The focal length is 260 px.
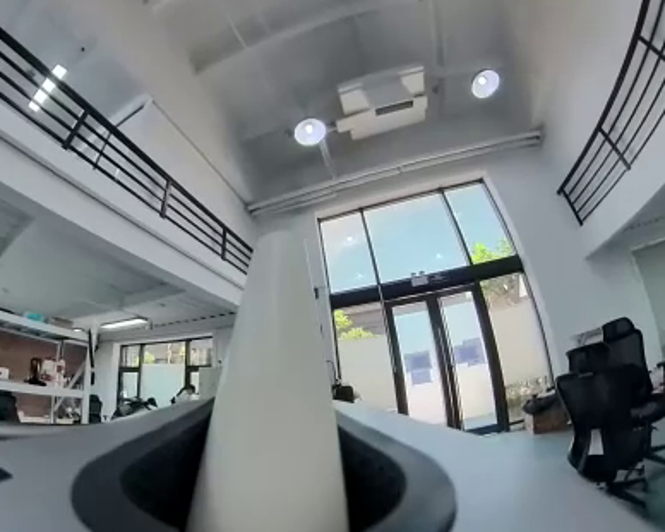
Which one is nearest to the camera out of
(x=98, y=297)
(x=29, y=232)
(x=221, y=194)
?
(x=29, y=232)

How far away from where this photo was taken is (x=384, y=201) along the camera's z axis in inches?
211.05

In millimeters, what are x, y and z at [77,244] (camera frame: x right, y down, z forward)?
(-2464, -238, 1745)

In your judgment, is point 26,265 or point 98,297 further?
point 98,297

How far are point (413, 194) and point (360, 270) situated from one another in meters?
1.935

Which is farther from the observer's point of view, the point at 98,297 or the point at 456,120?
the point at 456,120

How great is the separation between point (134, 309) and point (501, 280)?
6.386m

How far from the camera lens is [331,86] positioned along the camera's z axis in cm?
423.5

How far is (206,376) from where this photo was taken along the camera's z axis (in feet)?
12.433

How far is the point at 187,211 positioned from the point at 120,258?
1.569m

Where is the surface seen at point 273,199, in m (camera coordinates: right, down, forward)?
(-1.158, -1.349, 5.028)

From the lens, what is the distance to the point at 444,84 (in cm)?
444.6

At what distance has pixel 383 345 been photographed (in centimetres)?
431.8

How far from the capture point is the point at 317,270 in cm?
485.0

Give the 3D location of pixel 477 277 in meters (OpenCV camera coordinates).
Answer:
(2.509, 0.178, 4.385)

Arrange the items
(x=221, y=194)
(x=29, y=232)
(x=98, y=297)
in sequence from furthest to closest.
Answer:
(x=221, y=194) → (x=98, y=297) → (x=29, y=232)

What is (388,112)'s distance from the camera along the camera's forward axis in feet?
12.003

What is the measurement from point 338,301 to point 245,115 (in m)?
3.919

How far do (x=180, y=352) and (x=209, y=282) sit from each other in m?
3.087

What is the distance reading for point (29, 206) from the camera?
3.220ft

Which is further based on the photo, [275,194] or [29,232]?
[275,194]

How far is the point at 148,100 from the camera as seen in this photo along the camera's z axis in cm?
272.7

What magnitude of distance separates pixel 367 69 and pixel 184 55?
312.7cm
